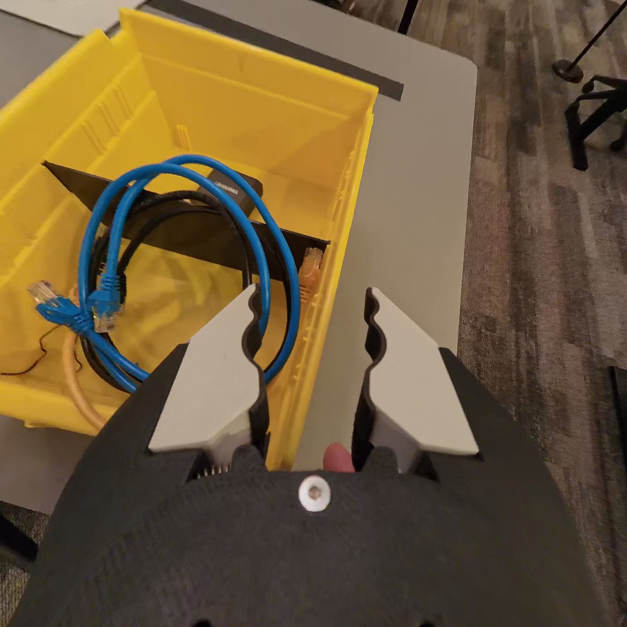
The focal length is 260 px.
**Question:** Range to the divider @ (298,242)? Answer in centimeters. Round it.
**Answer:** It's about 19 centimeters away.

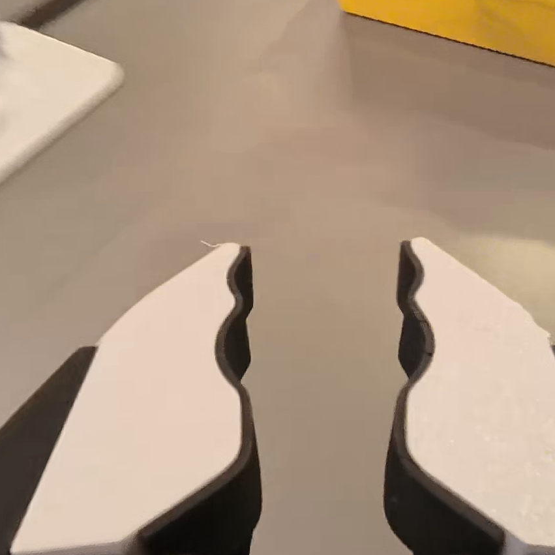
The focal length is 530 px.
**Question:** Range to the spot at (217,38)? Answer in centimeters. Round it.
**Answer:** It's about 51 centimeters away.

